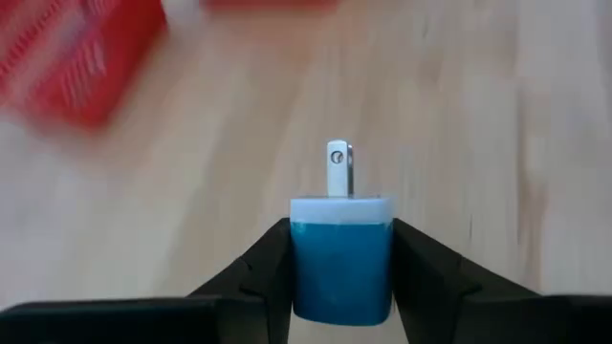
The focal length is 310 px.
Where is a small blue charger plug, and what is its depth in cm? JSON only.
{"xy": [341, 272], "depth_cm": 8.7}
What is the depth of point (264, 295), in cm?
6.0
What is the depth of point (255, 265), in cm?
7.1
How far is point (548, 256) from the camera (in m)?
0.15
